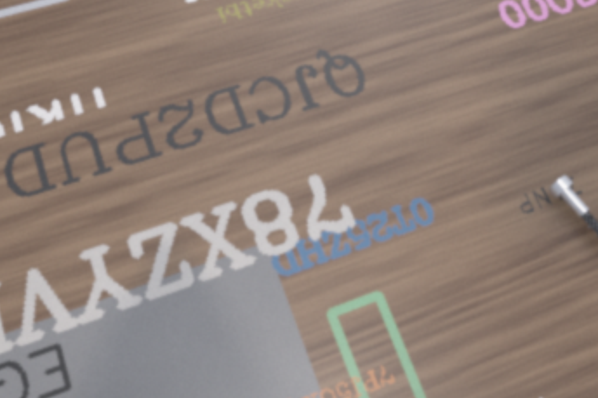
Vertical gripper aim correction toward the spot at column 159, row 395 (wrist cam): Down.
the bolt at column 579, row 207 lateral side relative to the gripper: Right.
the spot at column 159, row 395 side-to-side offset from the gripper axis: Left: 3.2 centimeters.
